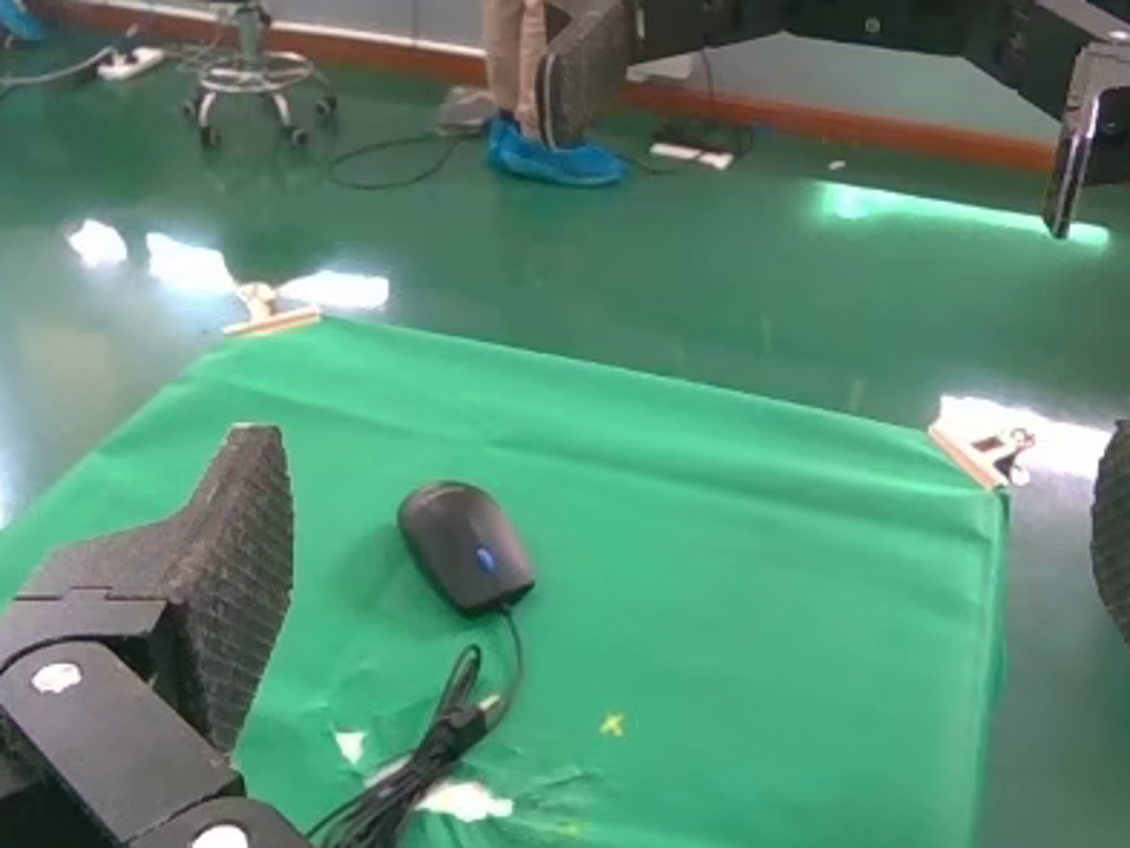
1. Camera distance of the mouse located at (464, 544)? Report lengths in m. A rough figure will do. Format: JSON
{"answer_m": 0.71}
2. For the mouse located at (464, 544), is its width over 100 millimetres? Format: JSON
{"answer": false}
